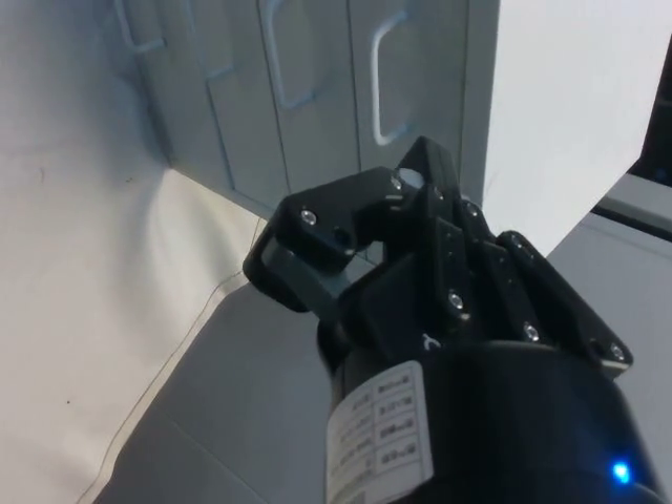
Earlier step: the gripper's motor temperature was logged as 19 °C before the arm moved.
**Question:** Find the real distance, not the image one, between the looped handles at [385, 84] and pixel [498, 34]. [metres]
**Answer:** Straight line: 0.082 m.

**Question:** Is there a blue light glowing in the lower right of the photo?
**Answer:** Yes, a small blue light.

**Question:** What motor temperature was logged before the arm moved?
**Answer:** 19 °C

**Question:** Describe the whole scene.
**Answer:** A black robot gripper with jointed fingers and silver screws reaches in from the bottom of the view. Beyond it is a grey unit with several drawer-like panels and a white side, standing by a grey floor-like surface. A pale, plain surface fills the left side.

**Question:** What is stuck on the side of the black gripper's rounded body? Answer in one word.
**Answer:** Label

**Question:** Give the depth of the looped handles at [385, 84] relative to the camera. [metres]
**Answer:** 0.356 m from the camera.

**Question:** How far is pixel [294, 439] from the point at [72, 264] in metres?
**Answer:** 0.857 m

